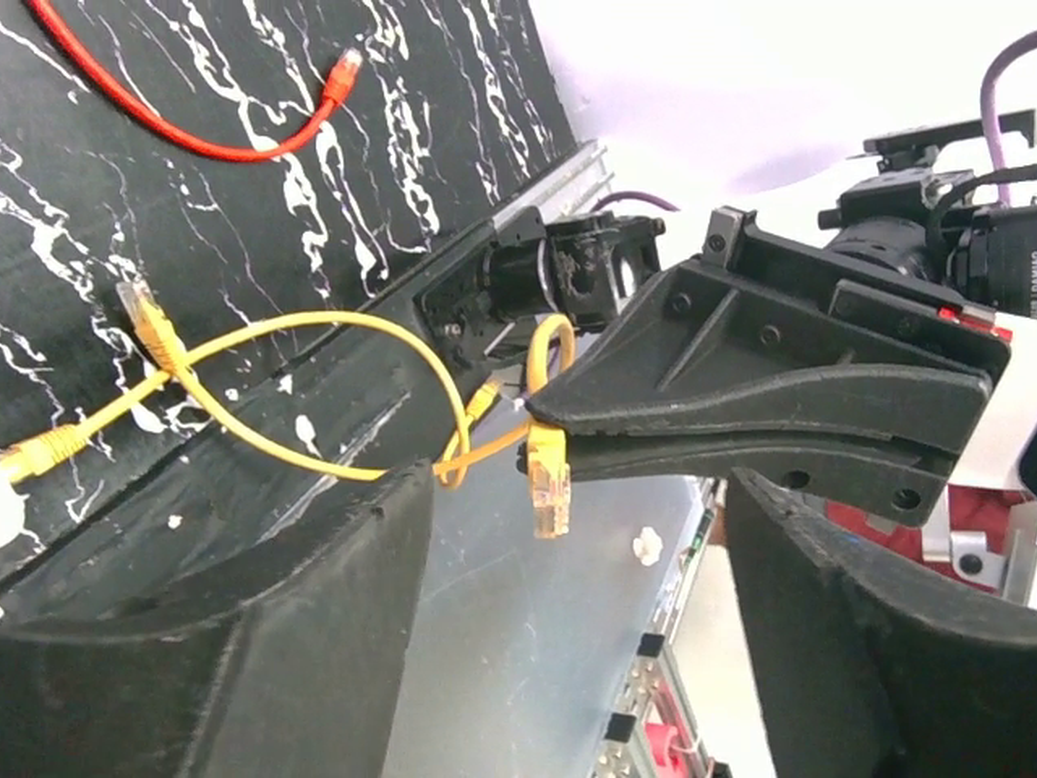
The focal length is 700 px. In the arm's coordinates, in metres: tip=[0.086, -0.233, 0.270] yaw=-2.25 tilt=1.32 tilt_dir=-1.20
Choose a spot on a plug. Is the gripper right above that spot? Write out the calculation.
Plug: at (548, 487)
Where the gripper would land: (4, 478)
Offset right in the picture ≈ 0.018 m
Offset up in the picture ≈ -0.002 m
Picture right, in the arm's axes = (cos(yaw), sin(yaw)) = (cos(-2.25), sin(-2.25)) = (-0.628, -0.778)
Picture up, in the arm's axes = (-sin(yaw), cos(yaw)) = (0.778, -0.628)
Move = offset right × picture right + offset up × picture up = 0.018 × (-0.628, -0.778) + (-0.002) × (0.778, -0.628) = (-0.013, -0.013) m
New position = tip + move = (0.086, -0.233) + (-0.013, -0.013) = (0.073, -0.246) m
Length of the move = √((-0.013)² + (-0.013)²) = 0.018 m
Lined up (within 0.02 m)? 0.018 < 0.02, so yes
